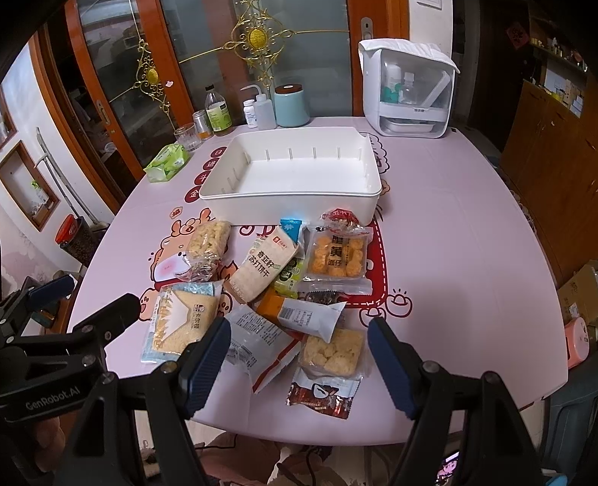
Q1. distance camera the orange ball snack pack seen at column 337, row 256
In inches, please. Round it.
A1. Estimated at 13 inches.

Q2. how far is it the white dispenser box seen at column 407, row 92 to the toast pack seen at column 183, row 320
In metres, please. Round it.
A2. roughly 0.73 metres

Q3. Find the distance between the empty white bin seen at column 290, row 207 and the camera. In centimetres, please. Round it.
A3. It's 37 centimetres away.

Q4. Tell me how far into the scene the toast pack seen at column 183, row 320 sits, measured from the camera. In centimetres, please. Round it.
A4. I'd estimate 29 centimetres.

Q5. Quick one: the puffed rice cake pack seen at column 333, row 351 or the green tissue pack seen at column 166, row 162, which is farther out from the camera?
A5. The green tissue pack.

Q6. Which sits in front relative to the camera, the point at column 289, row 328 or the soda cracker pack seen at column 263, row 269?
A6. The point at column 289, row 328 is closer.

